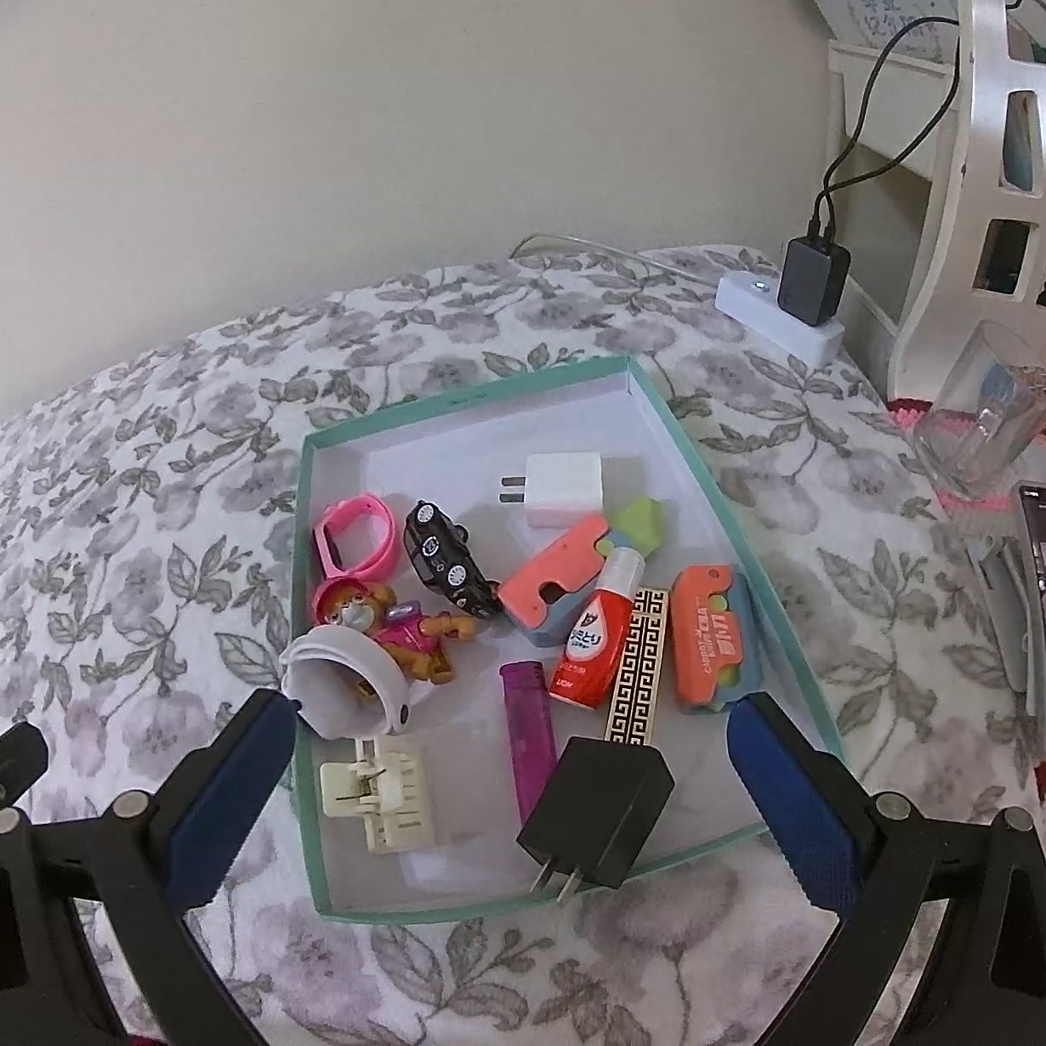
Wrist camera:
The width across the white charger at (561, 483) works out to 43 millimeters.
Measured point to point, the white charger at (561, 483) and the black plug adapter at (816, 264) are 278 millimeters apart.
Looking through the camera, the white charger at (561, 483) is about 288 millimeters away.
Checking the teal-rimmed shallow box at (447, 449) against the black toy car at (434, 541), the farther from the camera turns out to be the teal-rimmed shallow box.
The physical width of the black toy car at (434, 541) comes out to 29 millimeters.
